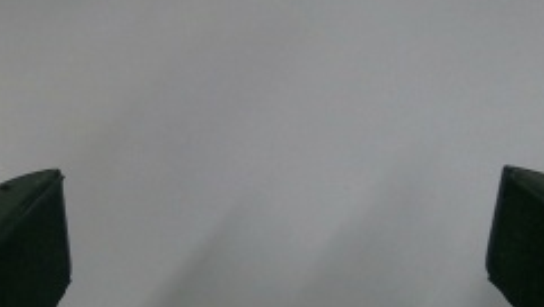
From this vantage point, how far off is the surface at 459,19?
165 mm
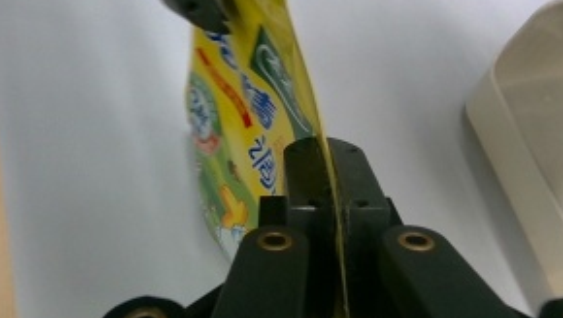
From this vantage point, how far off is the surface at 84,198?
261 mm
